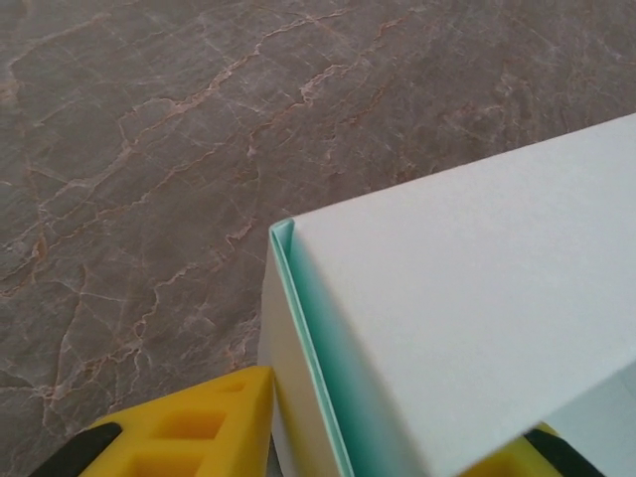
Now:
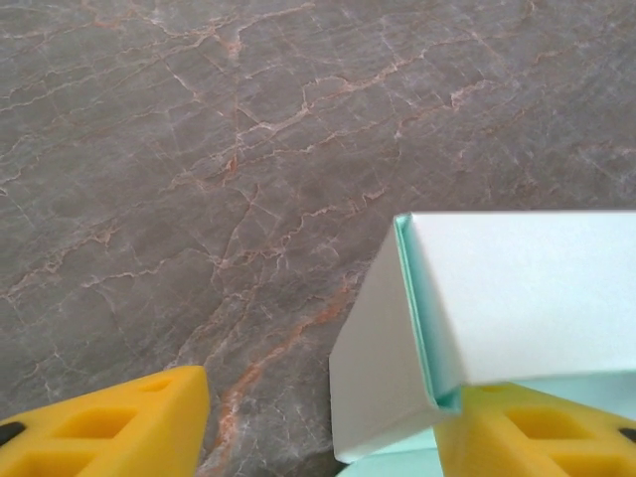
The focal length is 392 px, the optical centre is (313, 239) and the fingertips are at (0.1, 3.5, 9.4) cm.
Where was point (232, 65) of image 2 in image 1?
[9, 113]
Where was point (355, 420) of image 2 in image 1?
out of view
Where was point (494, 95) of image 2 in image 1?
[347, 80]
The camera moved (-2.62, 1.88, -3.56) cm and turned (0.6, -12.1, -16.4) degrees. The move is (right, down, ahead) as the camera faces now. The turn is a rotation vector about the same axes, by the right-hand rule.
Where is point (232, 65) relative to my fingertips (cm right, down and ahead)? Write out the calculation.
Match in image 1: (9, 113)
Lens distortion: small
With the camera's turn undone = (9, 113) rotated by (-0.6, 12.1, 16.4) degrees = (164, 71)
Parallax in x = 164 - 232 = -68 px
Pixels from centre = 164 - 313 = -149 px
Depth = (focal length * move right - pixels from centre * move ahead) / parallax = (392 * (-2.62) - (-149) * (-3.56)) / (-68) = (-1027.04 - 530.44) / (-68) = -1557.48 / (-68) = 22.9 cm
Right of the camera: about -4.8 cm
Down from the camera: about -10.3 cm
Offset = (right, down, depth) - fingertips = (-4.8, -10.3, 22.9) - (0.1, 3.5, 9.4) = (-4.9, -13.8, 13.5) cm
Between the fingers? no
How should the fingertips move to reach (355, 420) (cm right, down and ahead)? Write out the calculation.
Match in image 1: out of view, so can't triangulate
Depth: about 12.6 cm
Right of the camera = (x - centre x) * depth / focal length = (355 - 313) * 12.6 / 392 = 1.3 cm
Down from the camera = (y - centre y) * depth / focal length = (420 - 239) * 12.6 / 392 = 5.8 cm
Offset = (right, down, depth) - fingertips = (1.3, 5.8, 12.6) - (0.1, 3.5, 9.4) = (1.2, 2.3, 3.2) cm
Between the fingers? no
